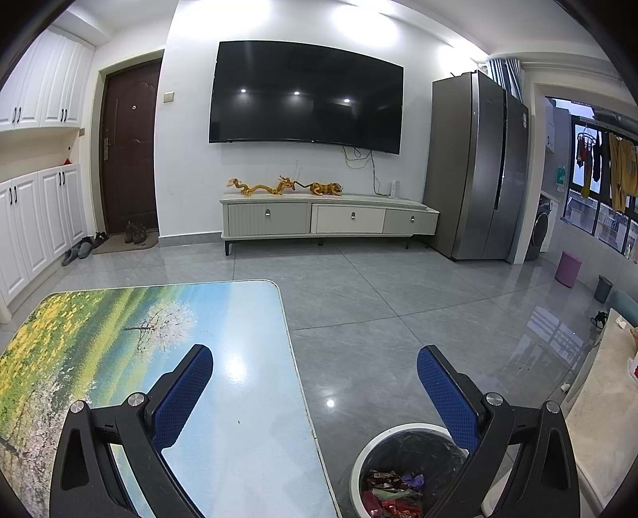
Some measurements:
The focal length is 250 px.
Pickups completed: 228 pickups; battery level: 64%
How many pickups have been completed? 228 pickups have been completed.
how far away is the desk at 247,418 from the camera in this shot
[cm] Approximately 20.7 centimetres.
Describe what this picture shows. Two black gripper fingers with blue pads reach into a bright living room with a grey tiled floor, a table with a scenic printed top, a lined bin, a low cabinet and a tall grey fridge.
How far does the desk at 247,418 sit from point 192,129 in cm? Approximately 199.3 centimetres.
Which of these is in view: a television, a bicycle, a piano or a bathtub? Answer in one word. Television
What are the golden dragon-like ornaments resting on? The long, low cabinet
